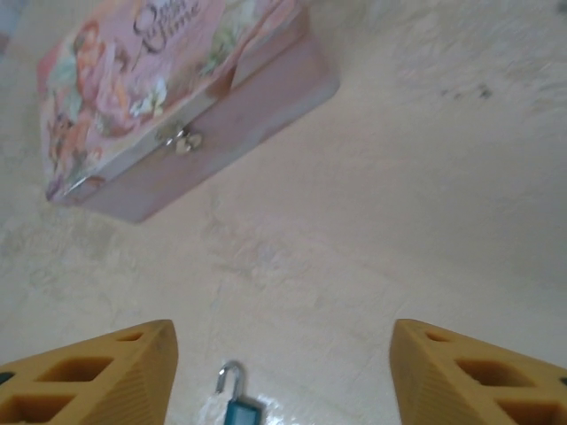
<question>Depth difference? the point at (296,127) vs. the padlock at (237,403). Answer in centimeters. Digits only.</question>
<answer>4.9</answer>
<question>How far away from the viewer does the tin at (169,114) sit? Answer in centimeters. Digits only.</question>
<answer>23.9</answer>
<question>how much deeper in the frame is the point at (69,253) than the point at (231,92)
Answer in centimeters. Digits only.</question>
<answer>13.9</answer>
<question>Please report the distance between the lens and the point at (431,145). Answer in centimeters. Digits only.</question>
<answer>24.0</answer>
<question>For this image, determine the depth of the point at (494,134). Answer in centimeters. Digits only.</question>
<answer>22.4</answer>
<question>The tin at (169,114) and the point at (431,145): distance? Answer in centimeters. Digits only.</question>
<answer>18.2</answer>
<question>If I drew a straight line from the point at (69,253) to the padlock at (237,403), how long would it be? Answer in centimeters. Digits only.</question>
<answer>25.8</answer>
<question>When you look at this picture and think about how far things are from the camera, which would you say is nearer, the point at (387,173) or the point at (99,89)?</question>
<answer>point at (387,173)</answer>
